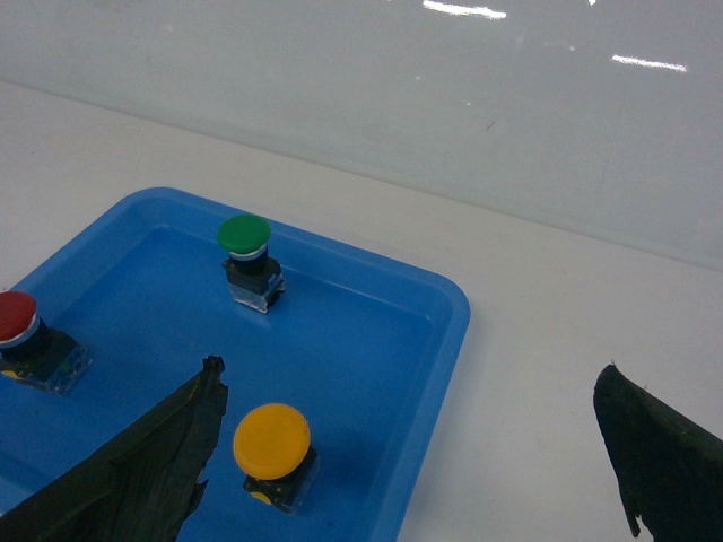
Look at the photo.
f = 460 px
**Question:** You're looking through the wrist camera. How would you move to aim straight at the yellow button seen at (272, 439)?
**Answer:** 57 millimeters left and 110 millimeters down.

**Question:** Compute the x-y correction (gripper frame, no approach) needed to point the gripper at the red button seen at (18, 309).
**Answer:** 223 millimeters left and 82 millimeters down.

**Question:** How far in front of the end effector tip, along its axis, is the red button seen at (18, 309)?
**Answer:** 150 millimeters.

